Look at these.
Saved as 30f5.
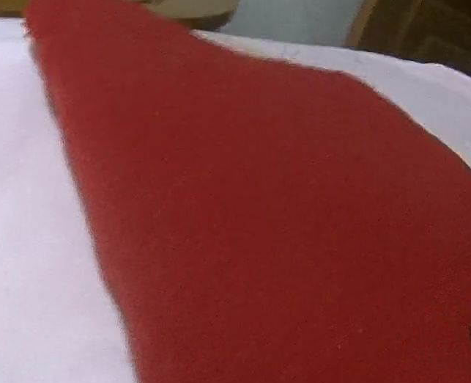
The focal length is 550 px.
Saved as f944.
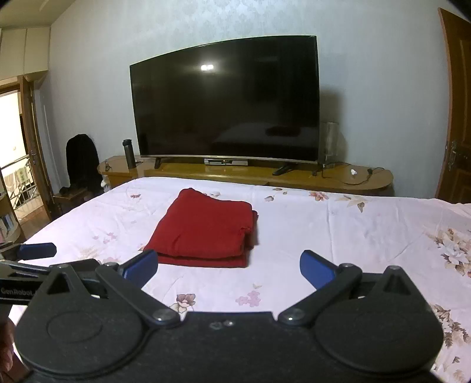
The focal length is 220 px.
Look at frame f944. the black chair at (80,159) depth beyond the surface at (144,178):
39.3 in
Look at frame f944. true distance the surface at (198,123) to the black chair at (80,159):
61.3 in
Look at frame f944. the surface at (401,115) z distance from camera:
40.9 in
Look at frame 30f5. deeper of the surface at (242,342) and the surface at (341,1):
the surface at (341,1)
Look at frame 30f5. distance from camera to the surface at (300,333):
7.5 in
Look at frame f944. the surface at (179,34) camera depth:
48.6 in
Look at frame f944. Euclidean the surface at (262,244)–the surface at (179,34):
59.9 in
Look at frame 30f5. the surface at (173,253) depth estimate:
7.7 in
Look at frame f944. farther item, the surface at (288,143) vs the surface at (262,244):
the surface at (288,143)
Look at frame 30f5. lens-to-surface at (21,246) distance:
7.1 in
